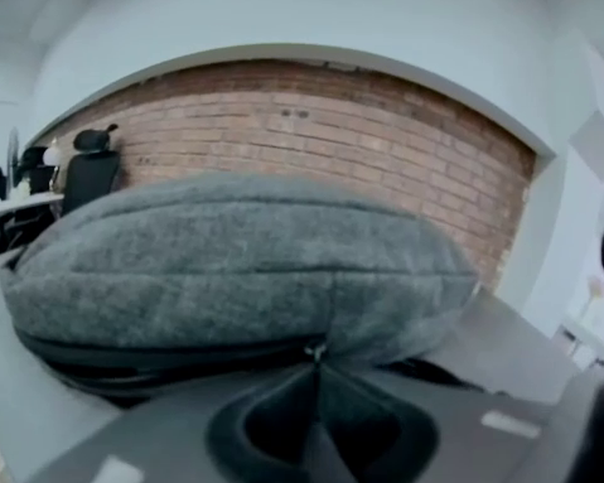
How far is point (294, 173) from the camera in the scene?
2.366 ft

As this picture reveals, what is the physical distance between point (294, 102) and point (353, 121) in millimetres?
238

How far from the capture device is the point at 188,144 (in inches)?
30.46

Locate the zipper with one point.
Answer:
[162, 354]

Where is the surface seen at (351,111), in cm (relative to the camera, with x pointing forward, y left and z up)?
(64.0, -17.6, 49.2)

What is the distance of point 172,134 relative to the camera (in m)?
0.779

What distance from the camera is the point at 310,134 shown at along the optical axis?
68.3cm

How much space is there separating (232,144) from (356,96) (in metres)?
0.517

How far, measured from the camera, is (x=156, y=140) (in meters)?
0.799

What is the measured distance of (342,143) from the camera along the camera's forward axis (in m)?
0.669

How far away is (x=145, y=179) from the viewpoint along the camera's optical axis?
0.850 meters

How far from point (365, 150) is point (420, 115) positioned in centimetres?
26.9

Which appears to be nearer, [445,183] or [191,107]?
[445,183]

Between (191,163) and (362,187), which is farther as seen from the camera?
(191,163)

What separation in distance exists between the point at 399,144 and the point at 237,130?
0.632m

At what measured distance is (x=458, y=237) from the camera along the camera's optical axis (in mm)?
644

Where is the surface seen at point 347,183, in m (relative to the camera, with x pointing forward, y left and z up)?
(0.693, -0.167, 0.220)
